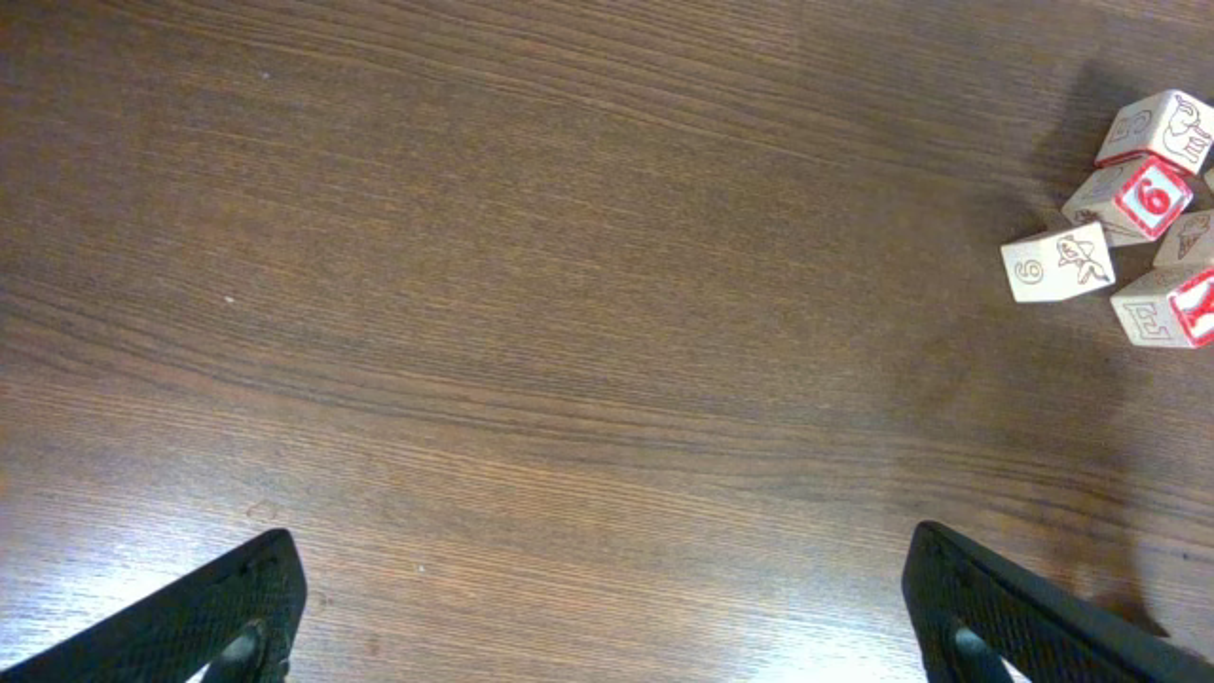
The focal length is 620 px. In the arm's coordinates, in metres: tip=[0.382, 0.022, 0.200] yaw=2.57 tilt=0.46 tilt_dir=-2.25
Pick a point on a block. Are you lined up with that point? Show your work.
Block: at (1059, 266)
Spot straight below the gripper: (583, 410)
Error right in the picture ≈ 0.223 m
Error up in the picture ≈ 0.072 m
Picture right, in the arm's axes = (cos(yaw), sin(yaw)) = (cos(2.57), sin(2.57)) = (-0.841, 0.541)
Picture up, in the arm's axes = (-sin(yaw), cos(yaw)) = (-0.541, -0.841)
Move = error right · picture right + error up · picture up = 0.223 · (-0.841, 0.541) + 0.072 · (-0.541, -0.841) = (-0.226, 0.060) m
Target = tip + move = (0.382, 0.022) + (-0.226, 0.060) = (0.156, 0.082) m
Distance to move = √((-0.226)² + 0.060²) = 0.234 m
Lined up (within 0.02 m)? 0.234 ≥ 0.02, so no
